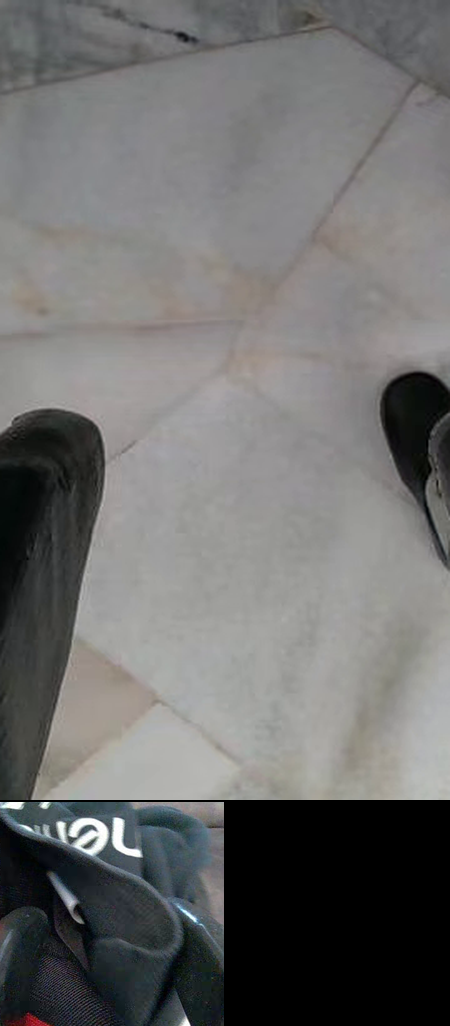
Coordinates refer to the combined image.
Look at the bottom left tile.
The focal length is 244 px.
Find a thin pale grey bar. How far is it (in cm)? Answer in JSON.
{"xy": [66, 898], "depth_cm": 10.3}
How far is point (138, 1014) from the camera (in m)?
0.085
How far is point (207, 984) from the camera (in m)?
0.067
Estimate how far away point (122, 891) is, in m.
0.082
